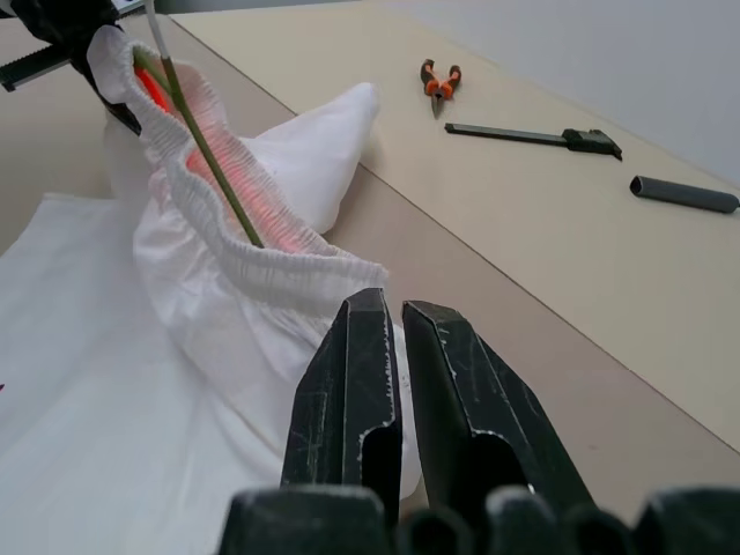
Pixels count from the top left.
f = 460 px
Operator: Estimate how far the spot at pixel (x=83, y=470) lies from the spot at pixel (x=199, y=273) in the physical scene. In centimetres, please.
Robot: 10.7 cm
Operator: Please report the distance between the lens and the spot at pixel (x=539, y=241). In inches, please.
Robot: 15.0 in
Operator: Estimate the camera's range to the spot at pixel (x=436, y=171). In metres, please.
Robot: 0.430 m
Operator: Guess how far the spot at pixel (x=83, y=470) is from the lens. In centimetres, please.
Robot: 21.5 cm
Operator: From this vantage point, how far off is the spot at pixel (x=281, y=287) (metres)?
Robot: 0.191 m
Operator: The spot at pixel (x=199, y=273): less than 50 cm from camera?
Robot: yes
